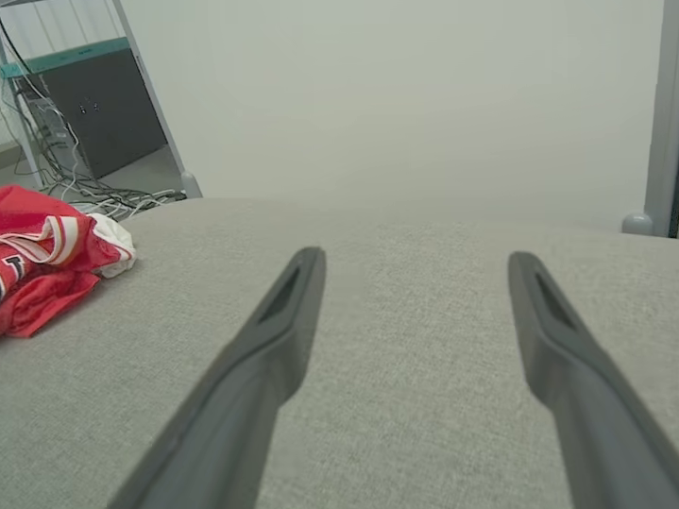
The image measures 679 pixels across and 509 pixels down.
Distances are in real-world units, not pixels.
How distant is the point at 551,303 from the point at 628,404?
0.026 metres

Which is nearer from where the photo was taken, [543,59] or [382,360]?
[382,360]

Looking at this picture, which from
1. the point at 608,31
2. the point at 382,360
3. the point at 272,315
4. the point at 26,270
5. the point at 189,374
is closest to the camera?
the point at 272,315

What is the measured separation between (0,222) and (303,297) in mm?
446

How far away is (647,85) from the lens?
0.490 m

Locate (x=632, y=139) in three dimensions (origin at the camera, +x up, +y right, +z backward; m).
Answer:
(0.147, 0.369, -0.529)

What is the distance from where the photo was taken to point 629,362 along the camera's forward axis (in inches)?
8.78

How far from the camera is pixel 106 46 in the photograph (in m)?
1.986

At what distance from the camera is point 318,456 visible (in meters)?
0.229

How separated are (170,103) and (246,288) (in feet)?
2.658

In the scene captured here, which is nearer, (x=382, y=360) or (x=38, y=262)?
(x=382, y=360)

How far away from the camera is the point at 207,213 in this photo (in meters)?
0.581

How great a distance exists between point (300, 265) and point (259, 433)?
0.121 ft

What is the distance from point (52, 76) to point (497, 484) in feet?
6.849

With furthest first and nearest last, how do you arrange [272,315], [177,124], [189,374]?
1. [177,124]
2. [189,374]
3. [272,315]

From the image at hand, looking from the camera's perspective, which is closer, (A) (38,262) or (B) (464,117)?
(A) (38,262)

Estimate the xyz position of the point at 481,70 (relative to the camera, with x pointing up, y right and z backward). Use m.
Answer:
(0.255, 0.193, -0.606)

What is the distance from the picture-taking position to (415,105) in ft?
2.287

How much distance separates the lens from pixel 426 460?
210 mm

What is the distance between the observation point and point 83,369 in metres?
0.341

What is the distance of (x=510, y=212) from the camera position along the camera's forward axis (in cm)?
68.4

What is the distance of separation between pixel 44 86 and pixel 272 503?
2008mm

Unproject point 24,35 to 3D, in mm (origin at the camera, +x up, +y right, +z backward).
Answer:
(1001, -1428, -2284)
